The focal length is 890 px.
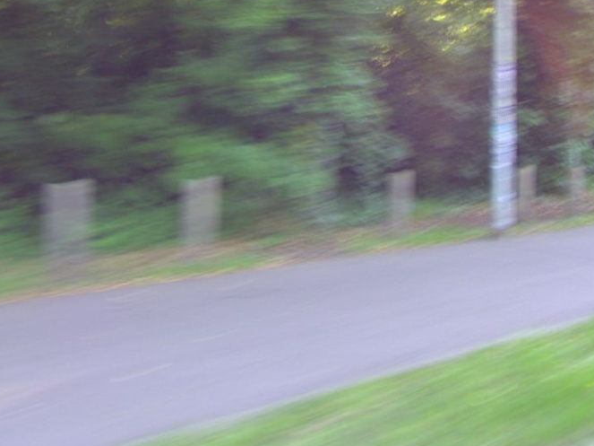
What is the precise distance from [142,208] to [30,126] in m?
2.82

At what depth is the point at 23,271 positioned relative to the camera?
810 cm

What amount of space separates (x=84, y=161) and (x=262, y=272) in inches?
176

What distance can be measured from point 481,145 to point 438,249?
7106mm

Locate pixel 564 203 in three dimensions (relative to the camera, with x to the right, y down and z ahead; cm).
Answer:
(482, -39, 1699)

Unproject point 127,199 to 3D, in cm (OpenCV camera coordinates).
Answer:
(-236, -31, 1222)

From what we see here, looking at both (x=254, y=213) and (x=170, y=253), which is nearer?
(x=170, y=253)

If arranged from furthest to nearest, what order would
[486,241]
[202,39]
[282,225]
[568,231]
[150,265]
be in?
[202,39] → [568,231] → [486,241] → [282,225] → [150,265]

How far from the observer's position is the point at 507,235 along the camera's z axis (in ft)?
41.0

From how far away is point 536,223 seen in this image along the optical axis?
14178 millimetres

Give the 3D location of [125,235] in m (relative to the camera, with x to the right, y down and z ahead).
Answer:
(-2.01, 0.15, 10.34)

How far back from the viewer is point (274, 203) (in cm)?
1114

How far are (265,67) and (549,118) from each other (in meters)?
9.86

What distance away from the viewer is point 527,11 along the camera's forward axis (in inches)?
697

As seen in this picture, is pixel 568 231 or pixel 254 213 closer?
pixel 254 213

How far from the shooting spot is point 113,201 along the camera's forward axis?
474 inches

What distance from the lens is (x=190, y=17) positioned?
13322mm

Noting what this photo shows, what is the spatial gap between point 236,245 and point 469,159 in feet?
28.3

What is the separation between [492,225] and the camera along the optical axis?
1352cm

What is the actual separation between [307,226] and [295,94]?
5.09 feet

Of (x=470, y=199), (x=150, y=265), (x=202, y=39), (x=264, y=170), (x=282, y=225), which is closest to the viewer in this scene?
(x=150, y=265)

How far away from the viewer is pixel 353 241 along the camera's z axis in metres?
11.0

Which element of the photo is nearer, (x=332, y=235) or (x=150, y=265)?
(x=150, y=265)
